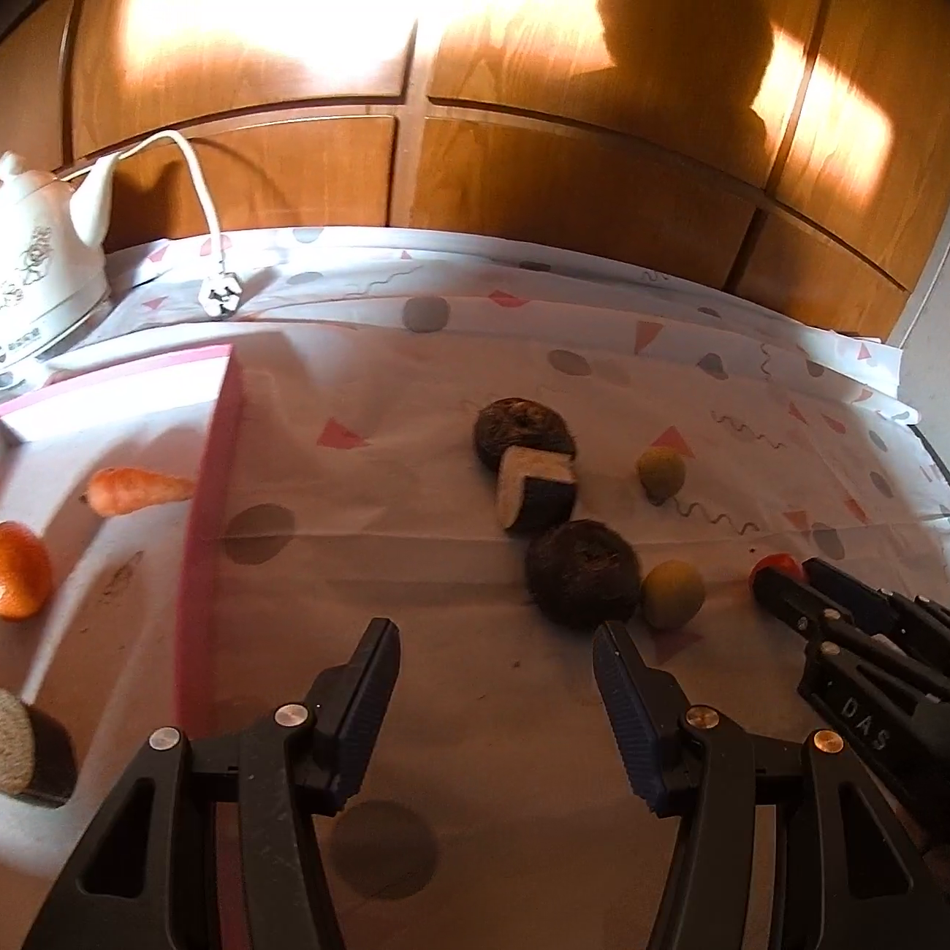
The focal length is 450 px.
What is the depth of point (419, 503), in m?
0.185
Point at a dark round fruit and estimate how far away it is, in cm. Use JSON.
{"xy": [581, 568], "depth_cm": 15.4}
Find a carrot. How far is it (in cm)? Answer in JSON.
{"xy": [115, 489], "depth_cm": 13.4}
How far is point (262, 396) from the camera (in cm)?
20.9
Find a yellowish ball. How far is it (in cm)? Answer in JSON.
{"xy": [674, 588], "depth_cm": 16.0}
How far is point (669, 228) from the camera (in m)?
0.387
